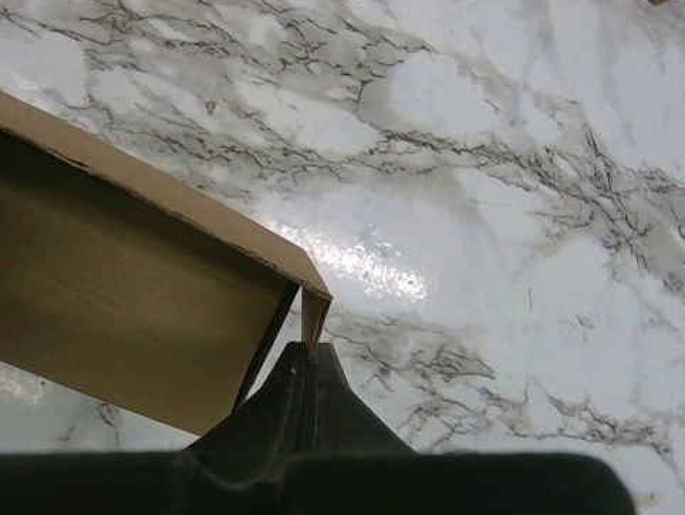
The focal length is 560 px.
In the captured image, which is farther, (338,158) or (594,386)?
(594,386)

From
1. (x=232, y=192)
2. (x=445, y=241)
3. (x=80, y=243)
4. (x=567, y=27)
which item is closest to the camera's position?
(x=80, y=243)

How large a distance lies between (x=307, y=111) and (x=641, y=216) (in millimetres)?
215

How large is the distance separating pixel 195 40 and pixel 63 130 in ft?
0.432

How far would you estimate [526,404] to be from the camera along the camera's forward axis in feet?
1.052

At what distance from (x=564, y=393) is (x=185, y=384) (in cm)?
24.7

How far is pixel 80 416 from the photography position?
251mm

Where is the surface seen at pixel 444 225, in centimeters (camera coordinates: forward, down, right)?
(30.4, -1.7, 5.5)

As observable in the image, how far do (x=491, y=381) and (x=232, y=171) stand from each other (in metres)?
0.182

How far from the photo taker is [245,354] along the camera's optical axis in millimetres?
167

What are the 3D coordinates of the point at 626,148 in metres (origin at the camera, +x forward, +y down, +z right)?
(0.340, -0.065, 0.171)

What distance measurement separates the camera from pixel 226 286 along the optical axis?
16.4 cm

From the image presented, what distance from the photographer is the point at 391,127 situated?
295 mm

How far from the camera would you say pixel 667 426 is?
1.155 feet

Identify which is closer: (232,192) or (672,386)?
(232,192)

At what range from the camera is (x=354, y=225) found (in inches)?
11.38

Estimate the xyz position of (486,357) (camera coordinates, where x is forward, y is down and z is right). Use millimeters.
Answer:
(313, 56, 81)

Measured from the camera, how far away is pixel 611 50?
0.336 metres

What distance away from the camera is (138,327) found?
0.160 meters

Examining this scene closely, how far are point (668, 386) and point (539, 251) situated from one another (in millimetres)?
131

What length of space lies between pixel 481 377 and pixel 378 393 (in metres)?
0.061

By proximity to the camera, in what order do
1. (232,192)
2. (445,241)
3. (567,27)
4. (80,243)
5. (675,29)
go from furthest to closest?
(675,29) > (567,27) > (445,241) > (232,192) > (80,243)

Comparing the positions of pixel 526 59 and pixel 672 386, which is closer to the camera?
pixel 526 59
